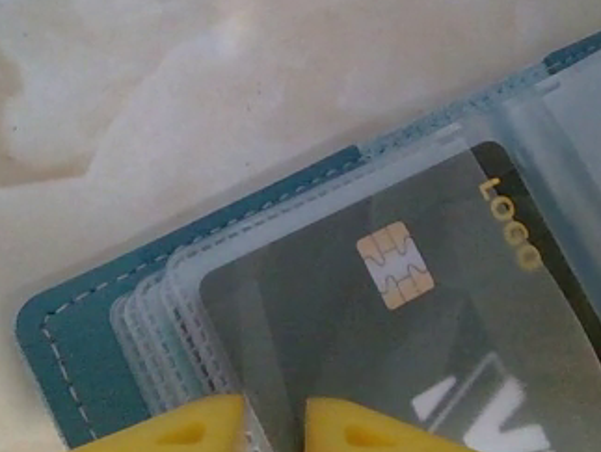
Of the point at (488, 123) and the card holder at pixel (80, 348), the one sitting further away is the point at (488, 123).
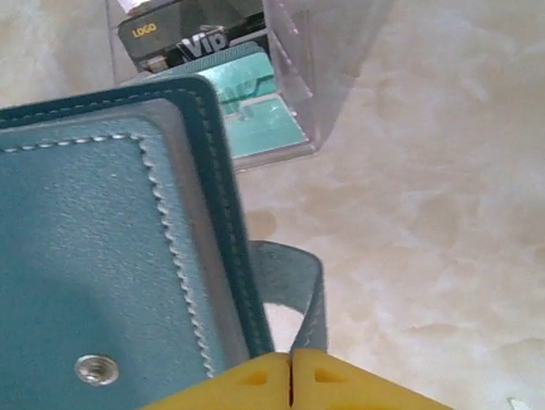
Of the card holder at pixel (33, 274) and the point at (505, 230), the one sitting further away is the point at (505, 230).
